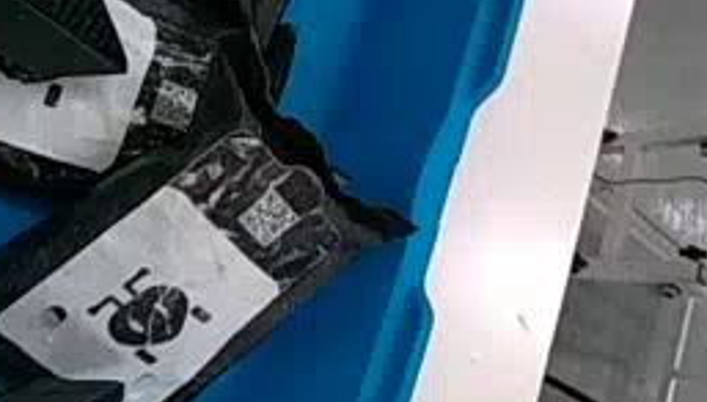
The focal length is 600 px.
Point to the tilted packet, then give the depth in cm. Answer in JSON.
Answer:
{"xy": [158, 287], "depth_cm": 16.9}

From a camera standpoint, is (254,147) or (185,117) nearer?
(254,147)

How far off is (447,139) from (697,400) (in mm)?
2437

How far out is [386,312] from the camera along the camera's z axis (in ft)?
0.663

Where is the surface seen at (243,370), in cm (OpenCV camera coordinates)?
(-4.4, 6.8, 23.7)

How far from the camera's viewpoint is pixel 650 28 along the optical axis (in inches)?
78.58

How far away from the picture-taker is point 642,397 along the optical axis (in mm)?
1920

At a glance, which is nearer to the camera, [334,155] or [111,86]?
[111,86]

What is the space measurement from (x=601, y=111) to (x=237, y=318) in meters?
0.318

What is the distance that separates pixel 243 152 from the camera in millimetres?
167

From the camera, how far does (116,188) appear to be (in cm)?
16.5

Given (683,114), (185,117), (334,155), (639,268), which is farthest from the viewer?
(683,114)

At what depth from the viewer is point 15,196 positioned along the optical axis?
0.190 m

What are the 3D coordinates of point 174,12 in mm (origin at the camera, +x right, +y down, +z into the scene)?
(-59, -62, 197)

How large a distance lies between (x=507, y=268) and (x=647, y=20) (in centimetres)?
196.2

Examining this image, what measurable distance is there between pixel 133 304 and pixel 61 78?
0.223 feet

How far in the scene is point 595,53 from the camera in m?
0.405

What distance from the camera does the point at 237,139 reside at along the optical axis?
165 millimetres
